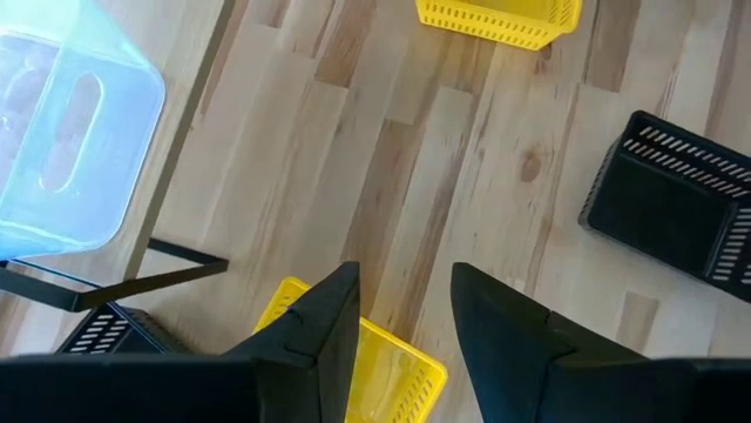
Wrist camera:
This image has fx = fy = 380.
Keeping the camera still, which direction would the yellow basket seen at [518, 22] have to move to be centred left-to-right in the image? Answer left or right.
Left.
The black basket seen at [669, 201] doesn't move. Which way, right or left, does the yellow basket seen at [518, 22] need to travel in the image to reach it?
Right.
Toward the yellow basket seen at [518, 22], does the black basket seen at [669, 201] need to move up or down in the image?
Up.
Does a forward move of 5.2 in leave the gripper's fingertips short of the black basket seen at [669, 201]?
Yes.
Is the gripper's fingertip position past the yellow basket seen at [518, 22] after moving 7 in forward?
No.
